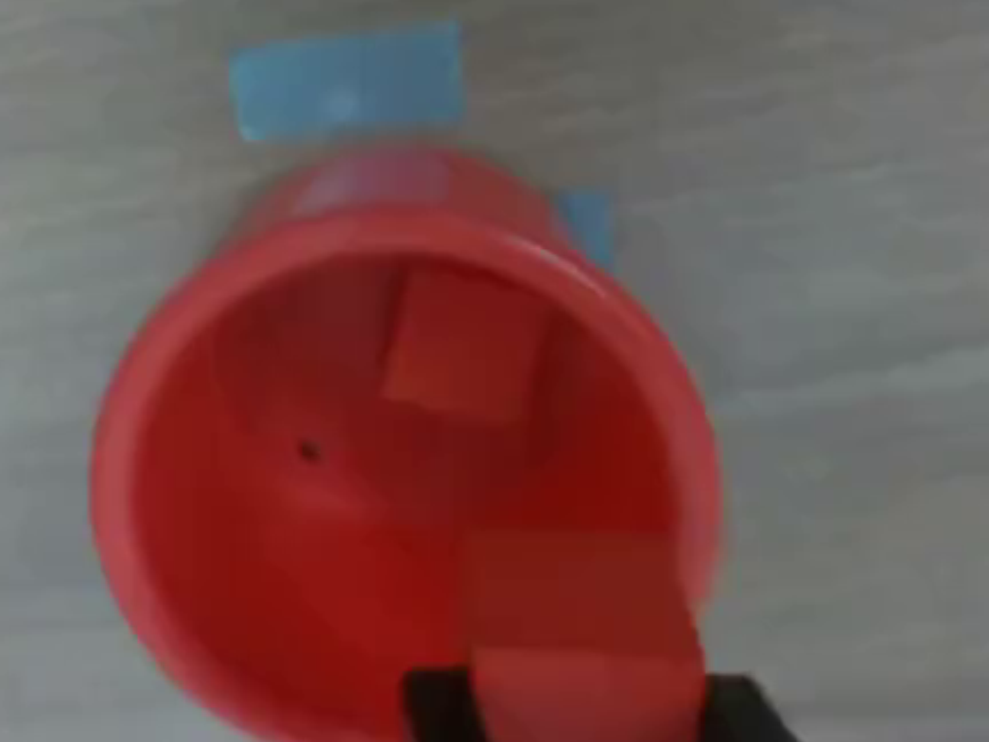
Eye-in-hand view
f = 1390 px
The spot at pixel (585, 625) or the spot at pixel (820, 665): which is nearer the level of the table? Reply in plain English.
It's the spot at pixel (820, 665).

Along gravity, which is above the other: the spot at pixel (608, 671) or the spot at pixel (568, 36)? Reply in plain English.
The spot at pixel (608, 671) is higher.

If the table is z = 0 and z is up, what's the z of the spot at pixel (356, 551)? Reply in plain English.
Its height is 1.9cm.

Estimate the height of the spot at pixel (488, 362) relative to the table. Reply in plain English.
It's 2.8cm up.

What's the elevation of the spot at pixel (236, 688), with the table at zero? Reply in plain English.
Its height is 7.2cm.

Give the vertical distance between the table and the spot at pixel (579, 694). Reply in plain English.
It's 13.9cm up.

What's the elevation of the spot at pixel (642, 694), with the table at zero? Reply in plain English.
It's 13.9cm up.

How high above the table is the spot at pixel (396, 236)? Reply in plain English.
It's 7.3cm up.

